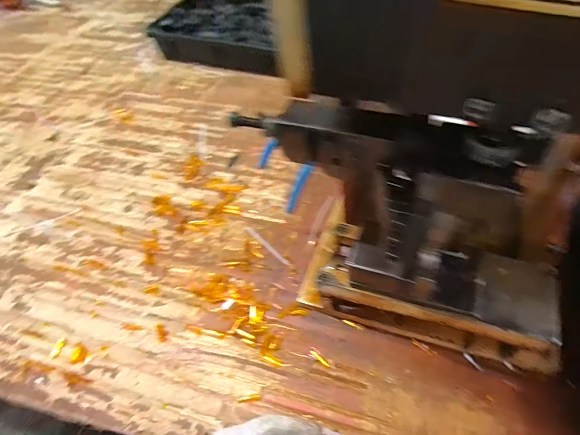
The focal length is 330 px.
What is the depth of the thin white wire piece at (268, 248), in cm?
49.9
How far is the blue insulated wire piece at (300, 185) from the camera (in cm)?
39.0
